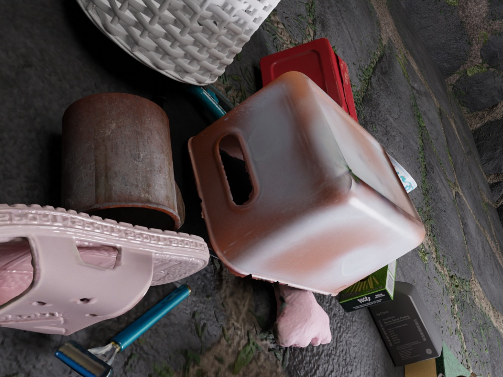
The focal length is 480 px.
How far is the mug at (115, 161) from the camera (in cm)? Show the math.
Endpoints: (124, 93), (124, 222)
Physical size ~ 11.2 cm
Apparent size = 222 - 93 = 129 px
Distance from the camera = focal length * physical size / apparent size = 480 * 11.2 / 129 = 41.7 cm
